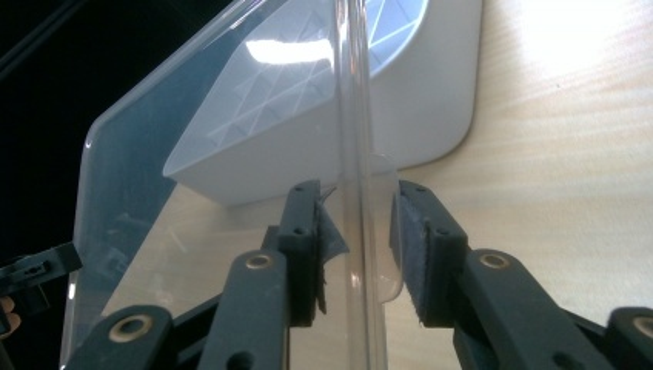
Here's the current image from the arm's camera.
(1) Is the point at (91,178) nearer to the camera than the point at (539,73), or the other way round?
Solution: The point at (539,73).
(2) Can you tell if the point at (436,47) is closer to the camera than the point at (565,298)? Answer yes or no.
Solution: No.
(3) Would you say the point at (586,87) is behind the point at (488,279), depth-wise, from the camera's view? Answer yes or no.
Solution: Yes.
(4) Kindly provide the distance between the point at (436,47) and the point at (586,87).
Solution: 83 mm.
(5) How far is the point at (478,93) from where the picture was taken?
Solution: 222 mm.
